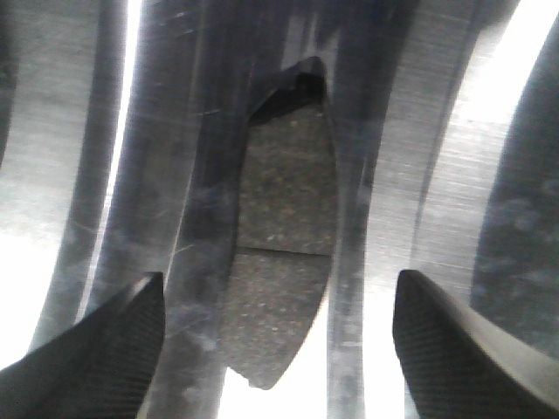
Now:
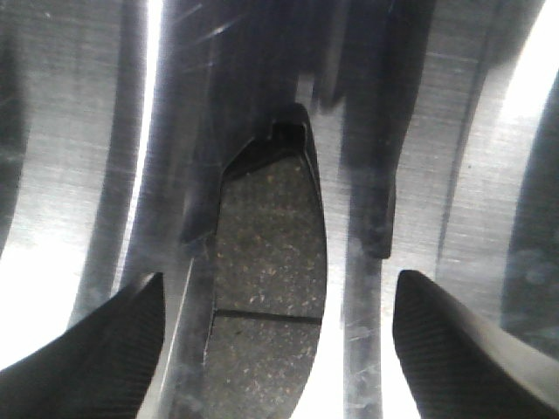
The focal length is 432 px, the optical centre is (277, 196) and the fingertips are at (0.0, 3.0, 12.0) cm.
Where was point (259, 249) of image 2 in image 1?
[280, 190]
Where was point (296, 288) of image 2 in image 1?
[312, 227]
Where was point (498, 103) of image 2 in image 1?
[486, 61]
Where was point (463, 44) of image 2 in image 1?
[456, 6]
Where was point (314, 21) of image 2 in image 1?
out of view
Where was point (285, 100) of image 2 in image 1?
[306, 54]
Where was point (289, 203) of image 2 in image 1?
[310, 147]
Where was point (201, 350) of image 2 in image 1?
[216, 291]
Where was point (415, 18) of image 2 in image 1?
out of view
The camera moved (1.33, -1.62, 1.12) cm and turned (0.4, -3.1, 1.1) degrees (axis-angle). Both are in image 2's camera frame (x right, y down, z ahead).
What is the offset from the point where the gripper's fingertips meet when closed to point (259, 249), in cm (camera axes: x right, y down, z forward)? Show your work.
Same point in image 1: (280, 190)
Lens distortion: small
Without the rotation = (280, 190) rotated by (-0.4, 3.1, -1.1) degrees = (303, 193)
Parallax in y = 193 − 249 = -56 px
Pixels from centre = 193 − 196 = -3 px
Depth = (focal length × move down − pixels from centre × move ahead) ÷ parallax = (432 × (-1.62) − (-3) × 1.12) ÷ (-56) = (-699.84 − (-3.36)) ÷ (-56) = -696.48 ÷ (-56) = 12.4 cm
Right of the camera = (x − centre x) × depth ÷ focal length = (259 − 277) × 12.4 ÷ 432 = -0.5 cm
Down from the camera = (y − centre y) × depth ÷ focal length = (249 − 196) × 12.4 ÷ 432 = 1.5 cm
From the fingertips = (right, down, depth) − fingertips = (-0.5, 1.5, 12.4) − (0.0, 3.0, 12.0) = (-0.5, -1.5, 0.4) cm
If I closed now, would that point be between the fingertips? maybe
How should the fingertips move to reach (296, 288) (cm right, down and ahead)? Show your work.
Same point in image 1: (312, 227)
Lens distortion: small
Without the rotation = (312, 227) rotated by (-0.4, 3.1, -1.1) degrees = (336, 229)
Parallax in y = 229 − 288 = -59 px
Pixels from centre = 229 − 196 = 33 px
Depth = (focal length × move down − pixels from centre × move ahead) ÷ parallax = (432 × (-1.62) − 33 × 1.12) ÷ (-59) = (-699.84 − 36.96) ÷ (-59) = -736.8 ÷ (-59) = 12.5 cm
Right of the camera = (x − centre x) × depth ÷ focal length = (296 − 277) × 12.5 ÷ 432 = 0.5 cm
Down from the camera = (y − centre y) × depth ÷ focal length = (288 − 196) × 12.5 ÷ 432 = 2.7 cm
From the fingertips = (right, down, depth) − fingertips = (0.5, 2.7, 12.5) − (0.0, 3.0, 12.0) = (0.5, -0.3, 0.5) cm
If I closed now, would that point be between the fingertips? maybe
